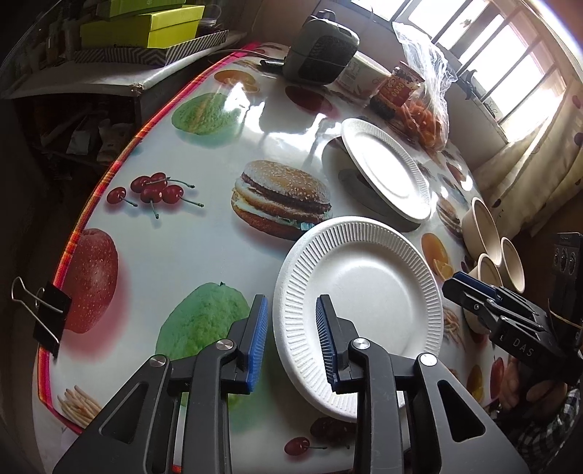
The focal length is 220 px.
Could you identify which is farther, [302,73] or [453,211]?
[453,211]

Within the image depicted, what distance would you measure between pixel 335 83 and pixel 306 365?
50.9 centimetres

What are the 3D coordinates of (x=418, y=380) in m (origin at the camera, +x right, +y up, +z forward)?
(0.045, -0.047, 0.058)

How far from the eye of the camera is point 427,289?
0.192 m

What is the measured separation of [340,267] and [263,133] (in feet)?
0.547

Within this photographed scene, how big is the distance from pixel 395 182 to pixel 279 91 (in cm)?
22.0

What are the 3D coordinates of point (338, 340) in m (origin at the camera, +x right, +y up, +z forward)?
(0.019, -0.038, 0.081)

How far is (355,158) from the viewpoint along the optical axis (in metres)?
0.227

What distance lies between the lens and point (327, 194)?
0.726ft

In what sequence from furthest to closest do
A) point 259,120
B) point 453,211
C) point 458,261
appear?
point 453,211
point 458,261
point 259,120

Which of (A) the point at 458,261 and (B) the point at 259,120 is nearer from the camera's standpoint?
(B) the point at 259,120

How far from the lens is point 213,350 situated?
0.073 metres

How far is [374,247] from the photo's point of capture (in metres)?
0.194

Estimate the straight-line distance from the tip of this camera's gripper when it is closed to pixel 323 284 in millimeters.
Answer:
47

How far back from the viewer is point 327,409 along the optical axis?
114mm

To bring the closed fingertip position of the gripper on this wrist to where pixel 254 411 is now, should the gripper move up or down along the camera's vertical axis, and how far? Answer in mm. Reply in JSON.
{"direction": "down", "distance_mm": 77}

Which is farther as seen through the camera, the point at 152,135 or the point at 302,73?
the point at 302,73

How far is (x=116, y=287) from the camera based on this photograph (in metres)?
0.119

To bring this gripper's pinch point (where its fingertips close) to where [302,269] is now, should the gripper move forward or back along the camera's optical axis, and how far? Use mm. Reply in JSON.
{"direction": "forward", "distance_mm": 26}

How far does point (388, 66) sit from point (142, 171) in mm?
726

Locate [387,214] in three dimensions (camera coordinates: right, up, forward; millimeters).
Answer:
(114, 35, 244)

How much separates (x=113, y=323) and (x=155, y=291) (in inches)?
1.60

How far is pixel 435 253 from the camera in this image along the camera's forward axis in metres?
0.255

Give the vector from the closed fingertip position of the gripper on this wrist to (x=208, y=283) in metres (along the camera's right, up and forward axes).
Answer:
(-0.056, 0.008, 0.016)

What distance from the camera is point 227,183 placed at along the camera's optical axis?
0.604 ft

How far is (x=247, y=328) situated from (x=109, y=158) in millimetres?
560

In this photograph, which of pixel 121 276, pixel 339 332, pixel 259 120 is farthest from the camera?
pixel 259 120
